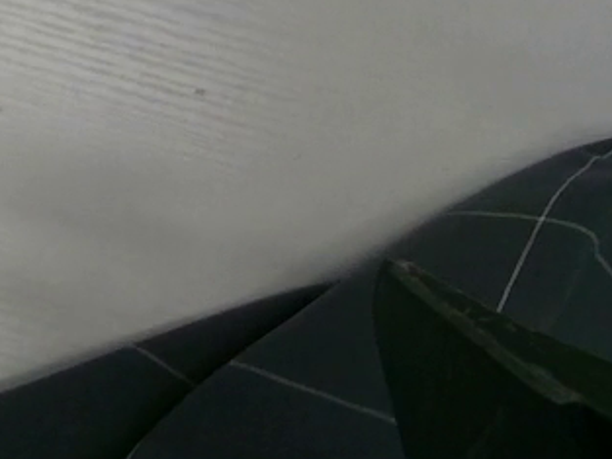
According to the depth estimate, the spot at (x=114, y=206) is 10.9 inches from the camera.
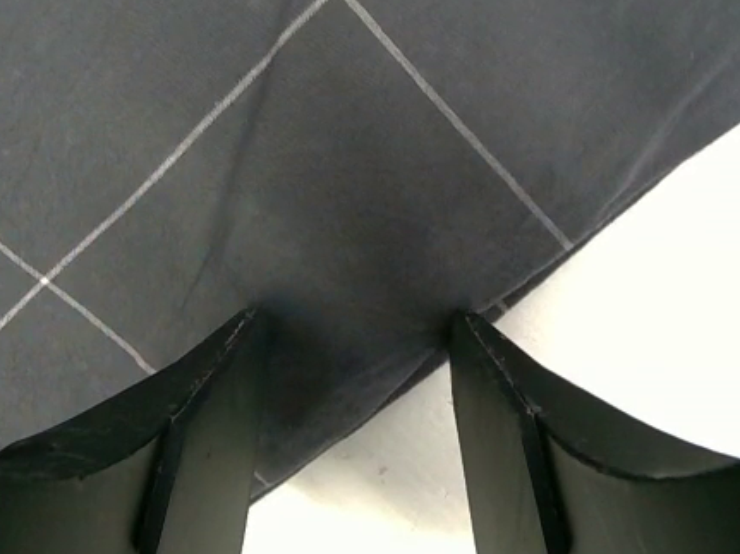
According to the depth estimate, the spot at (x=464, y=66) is 4.9 inches from the camera.
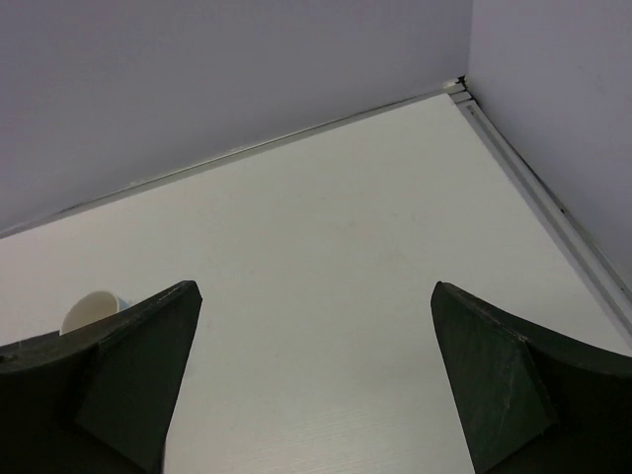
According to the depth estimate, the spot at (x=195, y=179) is 29.5 inches from the camera.
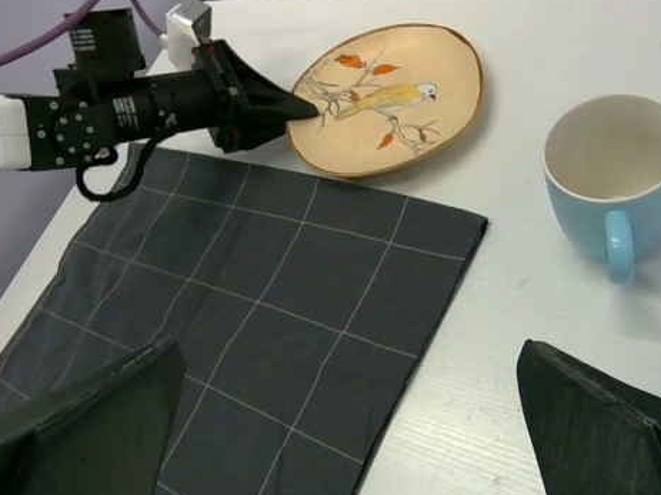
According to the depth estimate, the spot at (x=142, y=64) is 19.8 inches from the camera.
